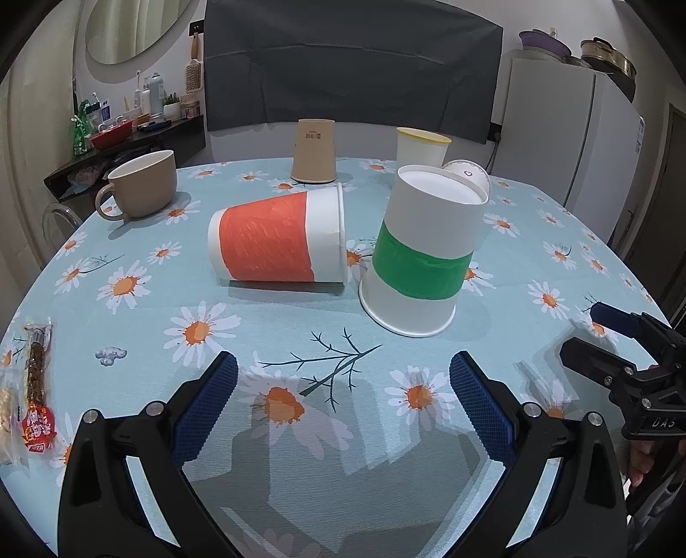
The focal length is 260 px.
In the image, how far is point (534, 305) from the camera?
19.5cm

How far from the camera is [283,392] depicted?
0.131 metres

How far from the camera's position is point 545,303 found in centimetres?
19.8

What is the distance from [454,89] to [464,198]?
1052 millimetres

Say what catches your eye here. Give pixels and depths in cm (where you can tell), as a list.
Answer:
- brown paper cup [314, 151]: 32.9 cm
- orange band [278, 240]
- beige mug [143, 183]: 23.3 cm
- yellow-rimmed cup [422, 146]: 27.8 cm
- daisy tablecloth [300, 344]: 15.6 cm
- green band [420, 257]

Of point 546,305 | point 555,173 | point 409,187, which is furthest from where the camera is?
point 555,173

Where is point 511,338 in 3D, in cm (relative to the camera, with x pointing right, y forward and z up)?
(12.7, 16.6, -4.4)

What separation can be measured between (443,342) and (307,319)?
9.1 centimetres

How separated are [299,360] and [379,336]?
52mm

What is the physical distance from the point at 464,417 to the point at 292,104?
3.298 feet

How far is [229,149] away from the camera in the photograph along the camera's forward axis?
2.851ft

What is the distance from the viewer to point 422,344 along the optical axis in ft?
0.529

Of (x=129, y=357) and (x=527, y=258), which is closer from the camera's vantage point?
(x=129, y=357)

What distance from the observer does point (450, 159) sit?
38.84 inches

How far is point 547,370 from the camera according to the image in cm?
14.3

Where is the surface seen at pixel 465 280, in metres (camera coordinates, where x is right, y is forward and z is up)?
(0.108, 0.214, -0.001)

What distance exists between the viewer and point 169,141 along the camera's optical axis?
22.80 inches

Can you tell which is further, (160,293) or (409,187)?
(160,293)
